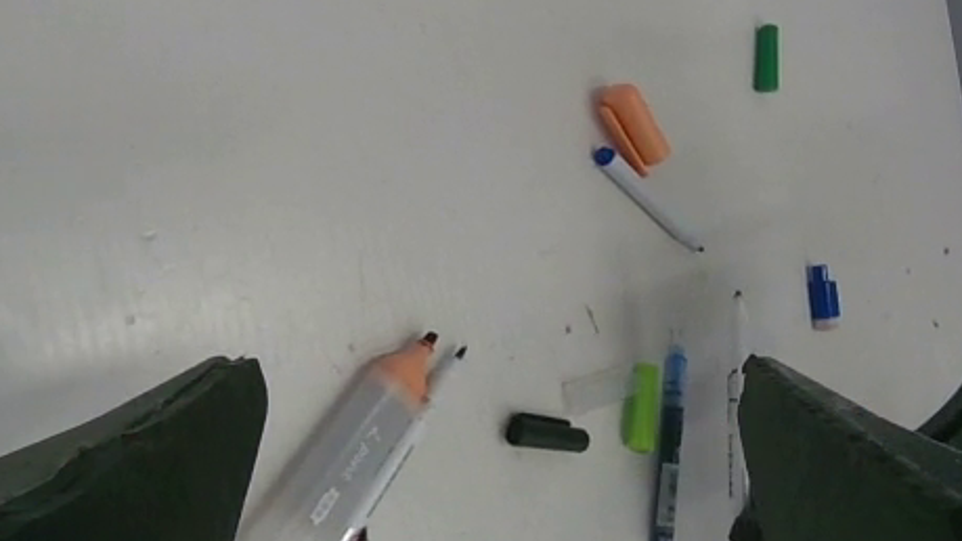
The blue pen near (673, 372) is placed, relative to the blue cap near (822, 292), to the left in this shot.
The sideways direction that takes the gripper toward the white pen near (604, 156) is right.
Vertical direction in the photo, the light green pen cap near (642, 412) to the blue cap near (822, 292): up.
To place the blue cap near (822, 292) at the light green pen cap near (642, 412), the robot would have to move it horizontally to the left in the image.
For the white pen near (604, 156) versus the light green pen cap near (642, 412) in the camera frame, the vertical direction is up.
